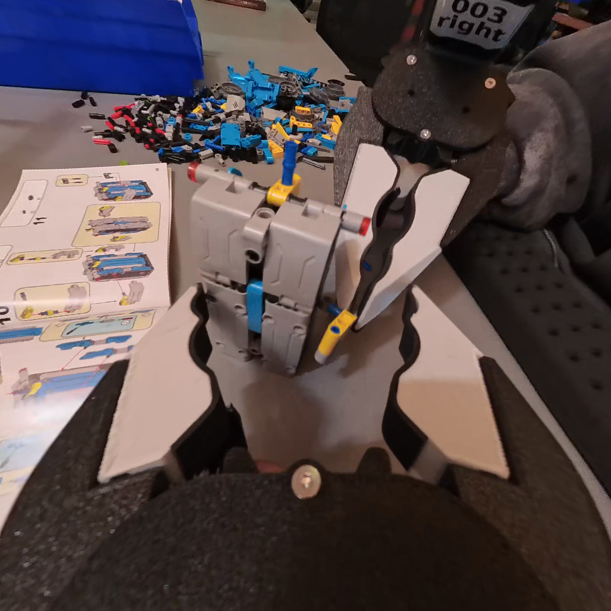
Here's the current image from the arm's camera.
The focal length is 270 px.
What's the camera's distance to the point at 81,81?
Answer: around 36.7 centimeters
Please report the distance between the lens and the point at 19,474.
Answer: around 13.0 centimeters
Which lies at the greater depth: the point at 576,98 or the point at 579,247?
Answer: the point at 579,247
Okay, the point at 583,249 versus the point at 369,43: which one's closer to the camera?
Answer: the point at 583,249
